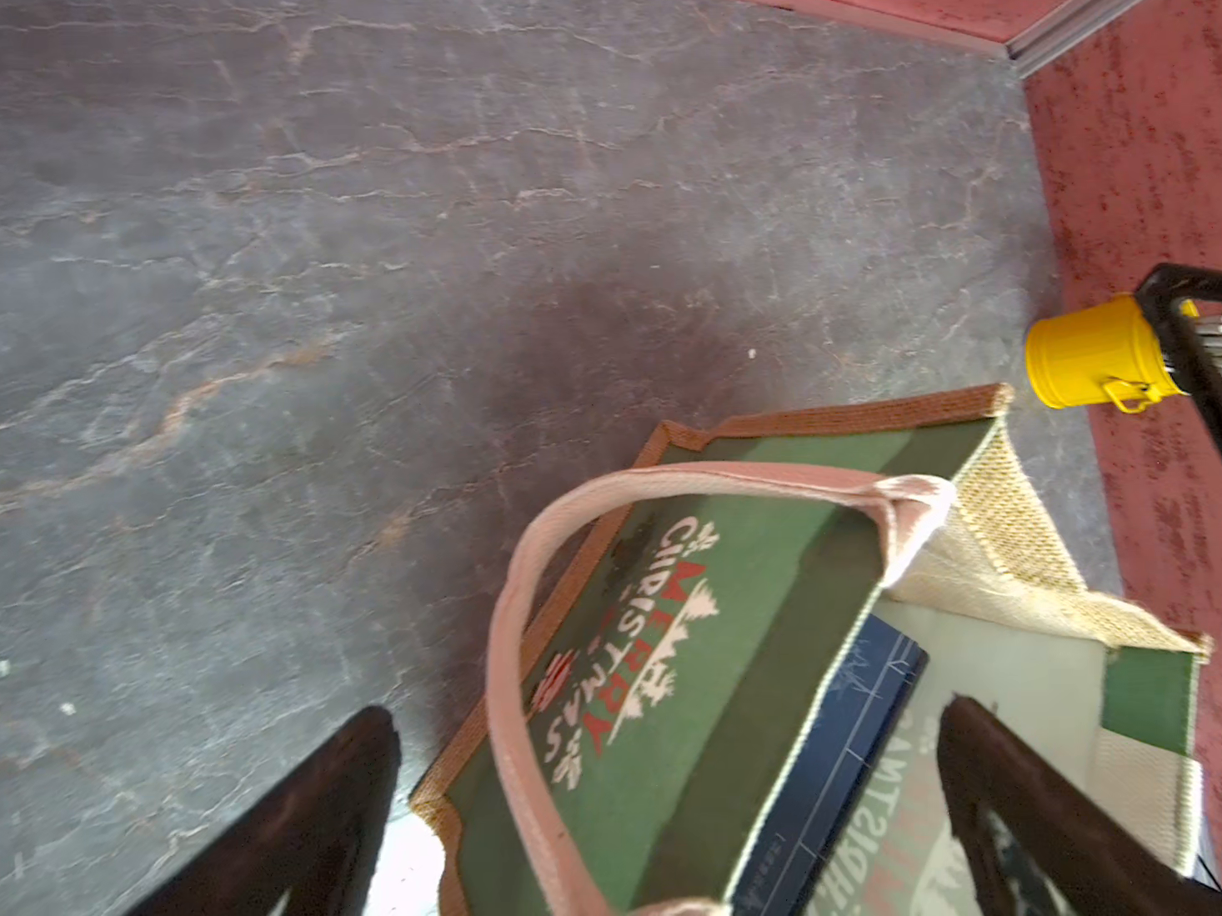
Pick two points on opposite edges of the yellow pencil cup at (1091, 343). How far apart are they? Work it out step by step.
Actual size ≈ 8.8 cm
Endpoints: (1080, 311), (1111, 401)
Size in the image = √((1111 - 1080)² + (401 - 311)²) = 95 px
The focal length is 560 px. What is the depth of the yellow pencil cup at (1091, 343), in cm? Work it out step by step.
Depth = focal length · actual size / size in the image = 560 · 8.8 / 95 = 51.9 cm
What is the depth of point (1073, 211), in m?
0.670
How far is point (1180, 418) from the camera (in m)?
0.609
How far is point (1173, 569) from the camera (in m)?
0.633
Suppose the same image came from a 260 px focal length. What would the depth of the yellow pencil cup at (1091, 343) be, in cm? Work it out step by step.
Depth = focal length · actual size / size in the image = 260 · 8.8 / 95 = 24.1 cm
